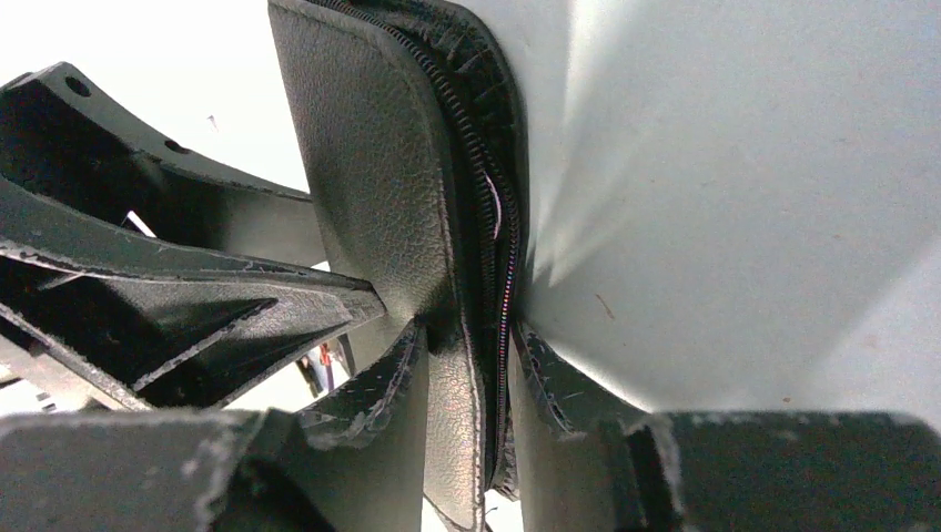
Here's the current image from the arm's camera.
Looking at this frame, should the TCP go left to align with the leather? Yes
Still short of the leather after the jaws advance 40 mm straight ahead? No
